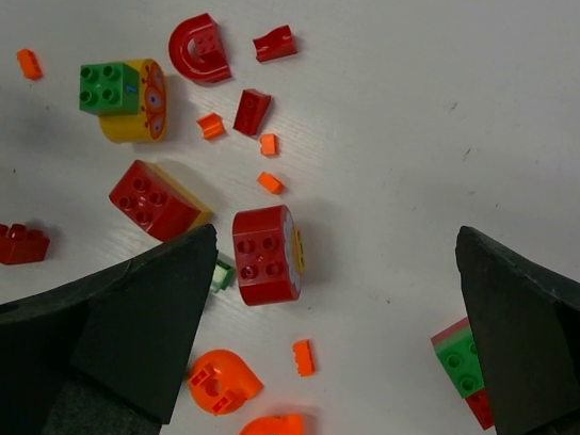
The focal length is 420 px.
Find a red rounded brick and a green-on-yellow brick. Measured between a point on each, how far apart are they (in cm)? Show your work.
Red rounded brick: at (267, 255), depth: about 26.0 cm
Green-on-yellow brick: at (123, 95), depth: about 28.0 cm
Offset in the image plane: about 14.5 cm
Depth offset = 28.0 - 26.0 = 2.0 cm
Distance = sqrt(offset in the image plane^2 + depth offset^2) = sqrt(14.5^2 + 2.0^2) = 14.6 cm
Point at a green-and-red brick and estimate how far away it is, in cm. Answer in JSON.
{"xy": [458, 356], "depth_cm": 26.0}
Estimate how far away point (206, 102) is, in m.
0.332
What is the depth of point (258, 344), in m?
0.311
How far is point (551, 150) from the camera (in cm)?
30.3
